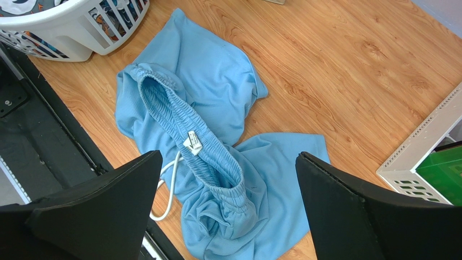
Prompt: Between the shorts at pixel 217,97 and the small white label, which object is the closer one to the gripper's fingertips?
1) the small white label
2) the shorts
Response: 1) the small white label

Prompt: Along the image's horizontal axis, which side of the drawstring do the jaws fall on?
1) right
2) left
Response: 1) right

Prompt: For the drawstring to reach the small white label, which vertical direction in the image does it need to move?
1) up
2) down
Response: 1) up

